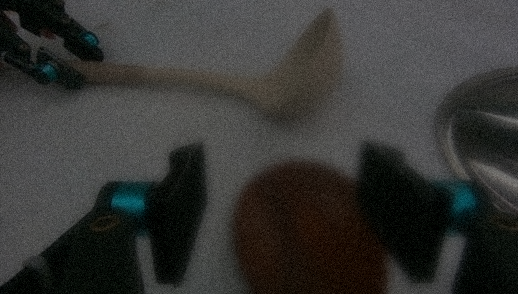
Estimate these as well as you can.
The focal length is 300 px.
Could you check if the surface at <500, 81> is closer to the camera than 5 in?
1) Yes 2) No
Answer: 2
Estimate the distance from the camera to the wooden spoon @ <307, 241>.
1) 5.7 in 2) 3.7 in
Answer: 1
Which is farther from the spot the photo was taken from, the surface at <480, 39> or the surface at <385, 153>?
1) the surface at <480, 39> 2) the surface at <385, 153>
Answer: 1
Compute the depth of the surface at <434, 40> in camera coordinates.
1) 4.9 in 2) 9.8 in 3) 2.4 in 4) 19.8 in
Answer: 2
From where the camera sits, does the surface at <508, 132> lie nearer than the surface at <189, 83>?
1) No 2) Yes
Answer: 2
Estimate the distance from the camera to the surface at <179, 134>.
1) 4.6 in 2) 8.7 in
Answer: 2
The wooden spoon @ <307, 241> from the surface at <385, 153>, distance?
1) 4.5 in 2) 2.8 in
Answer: 2
